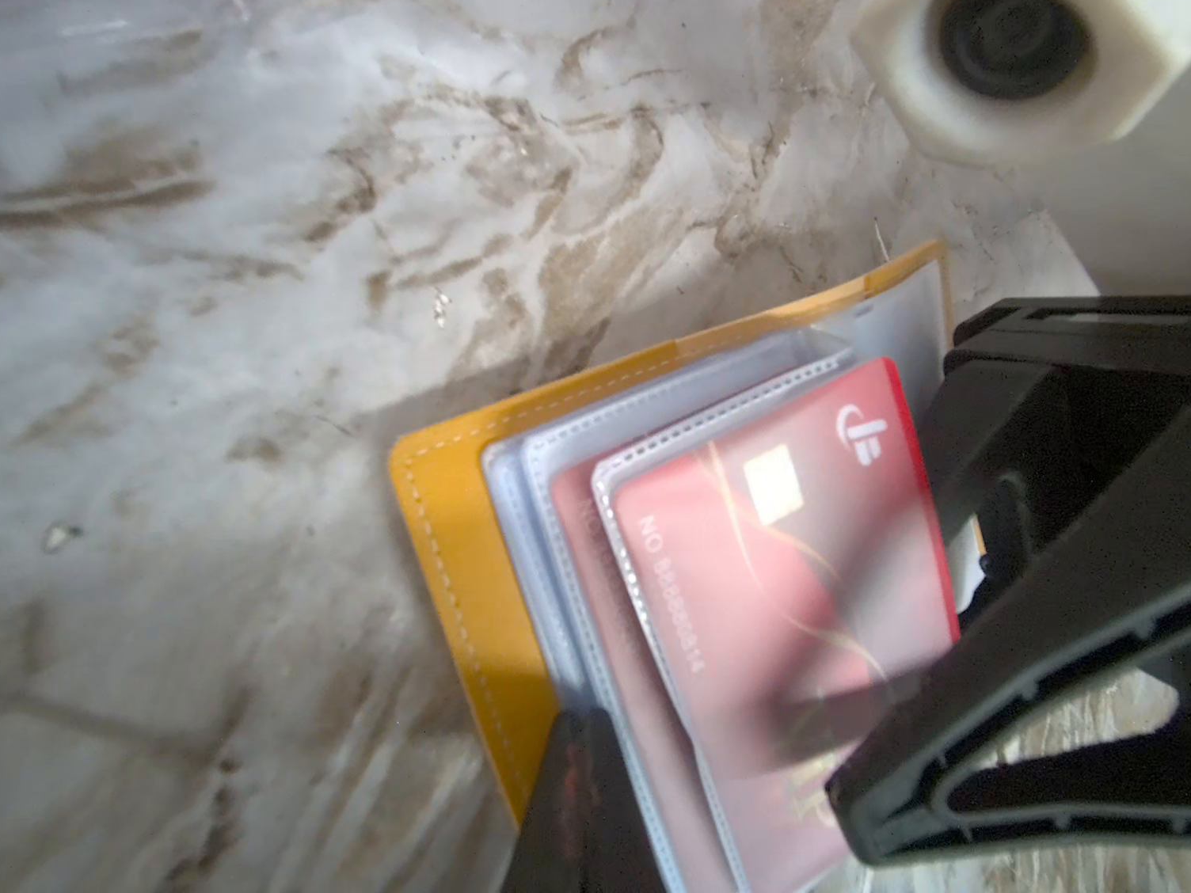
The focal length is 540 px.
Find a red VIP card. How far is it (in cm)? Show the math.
Location: (782, 538)
Edges: (673, 686), (949, 582)
Size in the image = √((949 - 673)² + (686 - 582)²) = 295 px
Actual size ≈ 5.3 cm
Distance = focal length × actual size / size in the image = 540 × 5.3 / 295 = 9.7 cm
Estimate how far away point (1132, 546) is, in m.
0.07
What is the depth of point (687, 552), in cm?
8.6
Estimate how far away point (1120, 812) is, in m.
0.08
